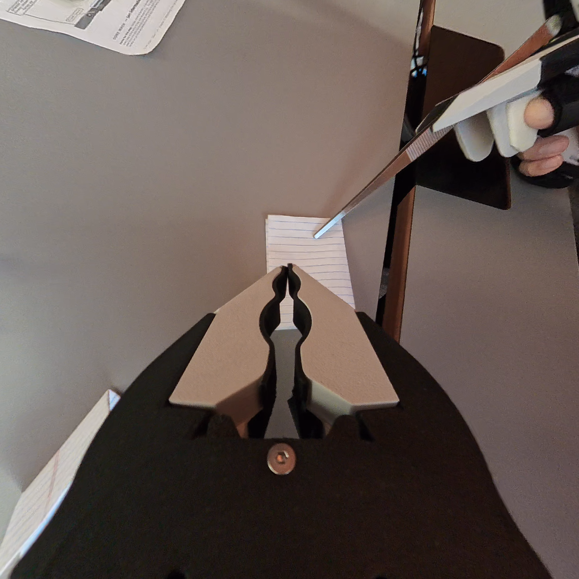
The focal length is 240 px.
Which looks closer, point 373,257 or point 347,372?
point 347,372

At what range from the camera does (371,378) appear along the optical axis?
0.071 m

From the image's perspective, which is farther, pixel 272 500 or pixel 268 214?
pixel 268 214

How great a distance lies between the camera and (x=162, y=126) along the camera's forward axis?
0.216 metres

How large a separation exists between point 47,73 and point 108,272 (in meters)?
0.207

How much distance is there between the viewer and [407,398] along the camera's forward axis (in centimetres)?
6.5

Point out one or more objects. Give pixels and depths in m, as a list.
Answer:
- printed sheet (94,21): 0.241 m
- grey table (156,188): 0.198 m
- folded lined paper (305,251): 0.196 m

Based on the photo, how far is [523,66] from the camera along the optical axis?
0.530ft

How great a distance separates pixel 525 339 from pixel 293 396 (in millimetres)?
191

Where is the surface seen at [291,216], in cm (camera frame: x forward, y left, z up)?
(20.4, -0.2, 6.1)

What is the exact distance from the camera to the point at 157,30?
24.9cm

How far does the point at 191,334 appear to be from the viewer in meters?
0.086

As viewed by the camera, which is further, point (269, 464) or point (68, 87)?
point (68, 87)

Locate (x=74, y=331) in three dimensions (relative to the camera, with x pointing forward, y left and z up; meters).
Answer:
(0.160, 0.142, -0.028)

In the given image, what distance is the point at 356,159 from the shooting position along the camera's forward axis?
230mm

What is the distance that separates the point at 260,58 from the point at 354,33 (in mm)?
124

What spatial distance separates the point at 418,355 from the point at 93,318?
0.231 metres

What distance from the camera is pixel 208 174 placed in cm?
20.7
